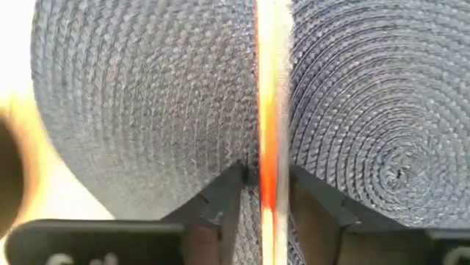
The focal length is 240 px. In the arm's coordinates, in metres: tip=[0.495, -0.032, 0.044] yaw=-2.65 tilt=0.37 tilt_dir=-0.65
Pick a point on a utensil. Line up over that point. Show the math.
Utensil: pixel (268, 132)
Where the gripper would land: (259, 176)
Gap right in the picture ~ 0.005 m
Gap up in the picture ~ 0.019 m
Picture right, in the arm's axes = (cos(yaw), sin(yaw)) = (cos(-2.65), sin(-2.65)) = (-0.882, -0.472)
Picture up, in the arm's axes = (-sin(yaw), cos(yaw)) = (0.472, -0.882)
Move = gap right * picture right + gap up * picture up = 0.005 * (-0.882, -0.472) + 0.019 * (0.472, -0.882) = (0.005, -0.019) m
Target = tip + move = (0.495, -0.032) + (0.005, -0.019) = (0.500, -0.051) m
Length of the move = sqrt(0.005**2 + (-0.019)**2) = 0.01965 m
Lined up before the move (within 0.02 m)? 0.01965 < 0.02, so yes
